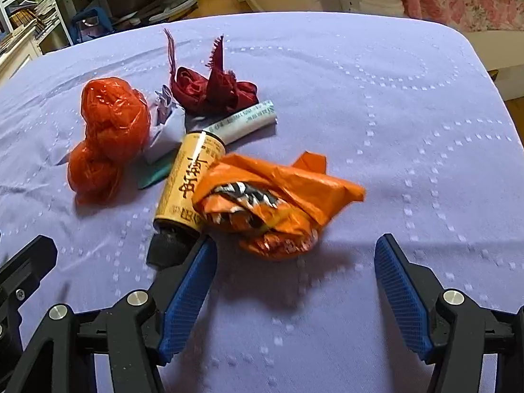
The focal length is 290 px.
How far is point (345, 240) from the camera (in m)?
0.127
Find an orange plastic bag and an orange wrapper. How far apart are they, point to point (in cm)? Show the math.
Orange plastic bag: at (114, 111), depth ~ 13.2 cm
Orange wrapper: at (281, 208), depth ~ 10.2 cm
Offset in the image plane ~ 10.1 cm
Depth offset = 13.2 - 10.2 = 3.0 cm
Distance = sqrt(offset in the image plane**2 + depth offset**2) = sqrt(10.1**2 + 3.0**2) = 10.5 cm
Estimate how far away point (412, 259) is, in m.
0.116
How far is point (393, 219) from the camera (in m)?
0.131
